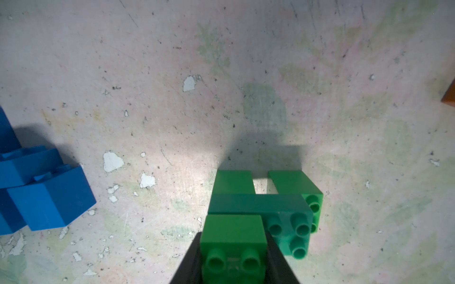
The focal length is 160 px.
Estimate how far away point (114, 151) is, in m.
0.146
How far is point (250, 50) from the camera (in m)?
0.121
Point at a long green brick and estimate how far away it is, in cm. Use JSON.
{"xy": [289, 181], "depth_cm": 13.0}
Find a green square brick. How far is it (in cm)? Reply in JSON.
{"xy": [233, 237], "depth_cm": 7.3}
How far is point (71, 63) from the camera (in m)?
0.127
